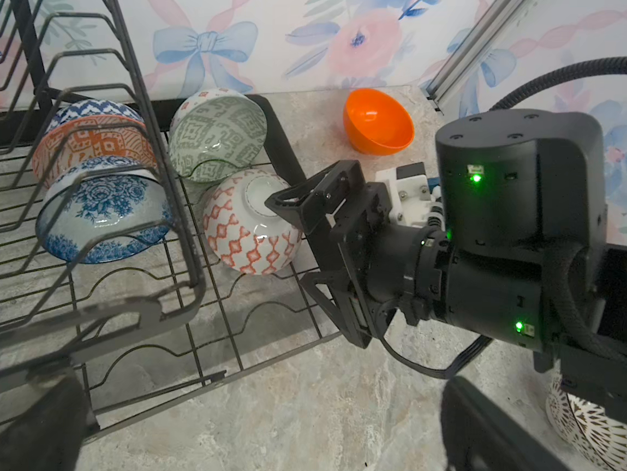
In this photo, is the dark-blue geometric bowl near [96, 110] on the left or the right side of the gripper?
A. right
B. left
B
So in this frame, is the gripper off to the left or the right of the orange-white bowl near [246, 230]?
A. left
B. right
B
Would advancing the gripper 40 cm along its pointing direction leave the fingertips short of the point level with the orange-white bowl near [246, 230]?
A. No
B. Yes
A
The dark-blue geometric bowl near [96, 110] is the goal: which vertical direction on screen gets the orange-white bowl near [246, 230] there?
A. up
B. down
A
